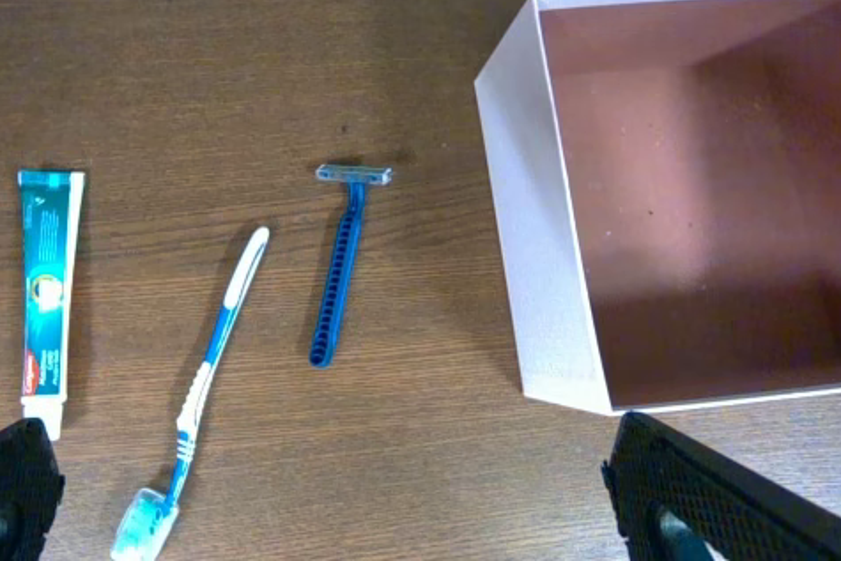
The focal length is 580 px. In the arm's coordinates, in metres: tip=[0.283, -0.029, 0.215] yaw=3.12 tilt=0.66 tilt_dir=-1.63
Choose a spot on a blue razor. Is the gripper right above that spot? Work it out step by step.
Blue razor: pixel (358, 177)
Going straight down, the gripper lands at: (320, 387)
Error right in the picture ≈ 0.018 m
Error up in the picture ≈ 0.117 m
Picture right, in the arm's axes = (cos(yaw), sin(yaw)) = (cos(3.12), sin(3.12)) = (-1.000, 0.022)
Picture up, in the arm's axes = (-sin(yaw), cos(yaw)) = (-0.022, -1.000)
Move = error right × picture right + error up × picture up = 0.018 × (-1.000, 0.022) + 0.117 × (-0.022, -1.000) = (-0.021, -0.117) m
New position = tip + move = (0.283, -0.029) + (-0.021, -0.117) = (0.262, -0.146) m
Distance to move = √((-0.021)² + (-0.117)²) = 0.119 m
Lined up (within 0.02 m)? 0.119 ≥ 0.02, so no
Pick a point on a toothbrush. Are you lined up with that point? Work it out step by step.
Toothbrush: pixel (153, 510)
Going straight down, the gripper lands at: (320, 387)
Error right in the picture ≈ -0.084 m
Error up in the picture ≈ -0.062 m
Picture right, in the arm's axes = (cos(yaw), sin(yaw)) = (cos(3.12), sin(3.12)) = (-1.000, 0.022)
Picture up, in the arm's axes = (-sin(yaw), cos(yaw)) = (-0.022, -1.000)
Move = error right × picture right + error up × picture up = -0.084 × (-1.000, 0.022) + (-0.062) × (-0.022, -1.000) = (0.085, 0.060) m
New position = tip + move = (0.283, -0.029) + (0.085, 0.060) = (0.368, 0.031) m
Distance to move = √(0.085² + 0.060²) = 0.104 m
Lined up (within 0.02 m)? 0.104 ≥ 0.02, so no
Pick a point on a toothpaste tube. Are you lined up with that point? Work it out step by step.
Toothpaste tube: pixel (50, 188)
Going straight down, the gripper lands at: (320, 387)
Error right in the picture ≈ -0.152 m
Error up in the picture ≈ 0.106 m
Picture right, in the arm's axes = (cos(yaw), sin(yaw)) = (cos(3.12), sin(3.12)) = (-1.000, 0.022)
Picture up, in the arm's axes = (-sin(yaw), cos(yaw)) = (-0.022, -1.000)
Move = error right × picture right + error up × picture up = -0.152 × (-1.000, 0.022) + 0.106 × (-0.022, -1.000) = (0.150, -0.109) m
New position = tip + move = (0.283, -0.029) + (0.150, -0.109) = (0.433, -0.138) m
Distance to move = √(0.150² + (-0.109)²) = 0.185 m
Lined up (within 0.02 m)? 0.185 ≥ 0.02, so no
